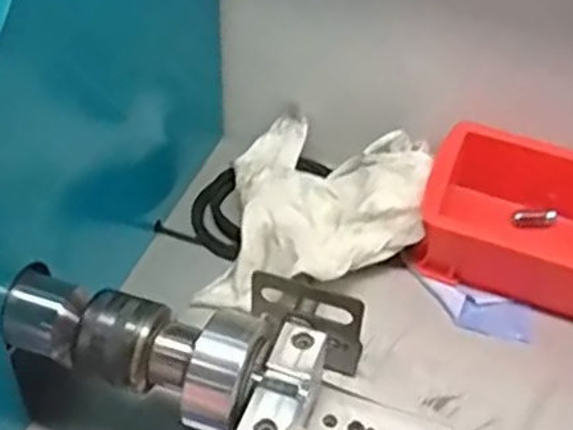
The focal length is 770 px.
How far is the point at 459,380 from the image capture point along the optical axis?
42.4 centimetres

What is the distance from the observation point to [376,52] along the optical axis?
1.716ft

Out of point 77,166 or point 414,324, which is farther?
point 77,166

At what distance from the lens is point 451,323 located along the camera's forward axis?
1.487 feet

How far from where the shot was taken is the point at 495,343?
1.452 feet

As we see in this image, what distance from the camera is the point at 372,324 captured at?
449mm

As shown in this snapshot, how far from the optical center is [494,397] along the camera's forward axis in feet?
1.367

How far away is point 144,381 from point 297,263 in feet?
0.426

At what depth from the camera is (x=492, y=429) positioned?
402 millimetres

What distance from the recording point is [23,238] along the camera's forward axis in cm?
47.5

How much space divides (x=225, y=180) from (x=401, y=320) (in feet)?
0.516

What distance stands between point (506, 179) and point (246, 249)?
17.8 cm

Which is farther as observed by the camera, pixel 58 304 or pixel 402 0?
pixel 402 0

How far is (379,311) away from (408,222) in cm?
5.6

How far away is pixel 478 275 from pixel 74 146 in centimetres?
27.2

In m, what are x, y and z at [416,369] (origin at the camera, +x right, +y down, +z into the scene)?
(0.072, 0.086, 0.429)

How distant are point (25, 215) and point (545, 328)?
32.2 centimetres

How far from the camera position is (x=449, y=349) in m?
0.439

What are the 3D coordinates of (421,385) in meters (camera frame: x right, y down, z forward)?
(0.074, 0.094, 0.422)

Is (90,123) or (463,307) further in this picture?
(90,123)

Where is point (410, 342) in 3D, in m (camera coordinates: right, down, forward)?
(0.072, 0.073, 0.442)

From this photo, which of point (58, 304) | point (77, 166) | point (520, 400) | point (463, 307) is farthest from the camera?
point (77, 166)

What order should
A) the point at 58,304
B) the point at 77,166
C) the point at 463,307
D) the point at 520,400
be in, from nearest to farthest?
the point at 58,304
the point at 520,400
the point at 463,307
the point at 77,166
